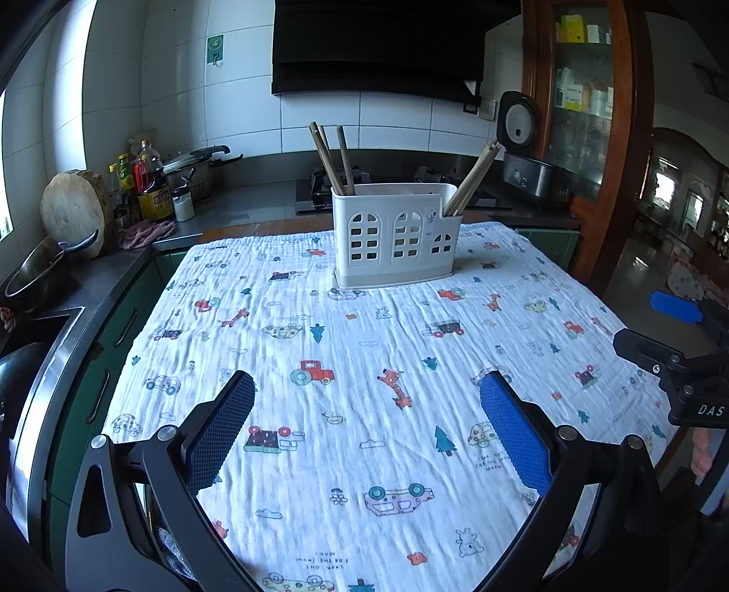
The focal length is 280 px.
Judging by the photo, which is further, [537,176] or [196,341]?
[537,176]

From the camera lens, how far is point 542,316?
375mm

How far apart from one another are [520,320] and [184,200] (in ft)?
3.046

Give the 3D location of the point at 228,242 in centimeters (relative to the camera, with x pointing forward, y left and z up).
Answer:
(55.7, 30.7, 11.3)

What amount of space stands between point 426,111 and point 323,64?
50.3 cm

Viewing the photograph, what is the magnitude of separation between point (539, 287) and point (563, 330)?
12.0 centimetres

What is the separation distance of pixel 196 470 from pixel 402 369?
0.850ft

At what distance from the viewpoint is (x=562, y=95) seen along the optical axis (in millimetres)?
848

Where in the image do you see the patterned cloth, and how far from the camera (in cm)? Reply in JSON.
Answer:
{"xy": [365, 346], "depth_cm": 32.5}

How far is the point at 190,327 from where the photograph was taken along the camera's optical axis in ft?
1.118

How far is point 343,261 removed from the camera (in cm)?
40.3

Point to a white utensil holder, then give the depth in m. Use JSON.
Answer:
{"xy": [394, 235], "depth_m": 0.387}

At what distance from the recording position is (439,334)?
0.343 m

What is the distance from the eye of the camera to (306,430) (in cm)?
23.4

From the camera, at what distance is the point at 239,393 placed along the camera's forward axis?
9.5cm

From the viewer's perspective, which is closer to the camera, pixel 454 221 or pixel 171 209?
pixel 454 221

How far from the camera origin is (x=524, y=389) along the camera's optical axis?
0.269 meters

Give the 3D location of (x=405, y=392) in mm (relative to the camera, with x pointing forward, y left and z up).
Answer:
(275, -38, -100)

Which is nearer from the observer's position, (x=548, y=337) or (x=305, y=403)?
(x=305, y=403)

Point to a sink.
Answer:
[32, 328]
